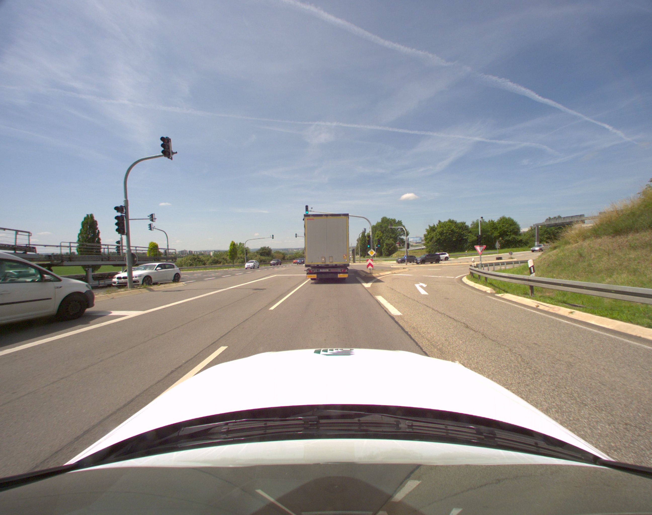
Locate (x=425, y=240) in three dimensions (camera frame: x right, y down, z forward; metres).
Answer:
(29.18, -4.64, 75.18)

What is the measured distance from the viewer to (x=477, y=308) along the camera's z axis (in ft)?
23.1

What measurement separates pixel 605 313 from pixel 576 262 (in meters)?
7.38

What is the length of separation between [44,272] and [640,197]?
21.7 metres

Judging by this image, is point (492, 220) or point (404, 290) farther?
point (492, 220)

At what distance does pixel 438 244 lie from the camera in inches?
2612

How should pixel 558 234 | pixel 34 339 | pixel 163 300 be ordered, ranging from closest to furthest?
pixel 34 339
pixel 163 300
pixel 558 234

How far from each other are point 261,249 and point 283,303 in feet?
227

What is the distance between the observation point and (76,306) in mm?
6311

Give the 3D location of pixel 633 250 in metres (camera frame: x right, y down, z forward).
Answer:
(11.10, -0.19, 8.96)

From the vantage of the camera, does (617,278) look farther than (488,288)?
No

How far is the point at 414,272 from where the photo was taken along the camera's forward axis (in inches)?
888

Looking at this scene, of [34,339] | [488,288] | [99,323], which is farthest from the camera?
[488,288]

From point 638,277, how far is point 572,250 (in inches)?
220

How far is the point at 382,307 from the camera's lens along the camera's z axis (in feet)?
23.6

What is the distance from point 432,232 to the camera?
68.9 m

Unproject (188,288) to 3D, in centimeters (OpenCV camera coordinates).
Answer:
(-745, 165, 1276)

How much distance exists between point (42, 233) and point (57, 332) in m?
11.9

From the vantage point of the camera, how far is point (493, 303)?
25.5 feet

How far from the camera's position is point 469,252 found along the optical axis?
2463 inches

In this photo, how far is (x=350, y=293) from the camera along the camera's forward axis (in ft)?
33.4

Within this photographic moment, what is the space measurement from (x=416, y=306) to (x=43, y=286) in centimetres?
936

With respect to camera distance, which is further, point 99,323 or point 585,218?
point 585,218
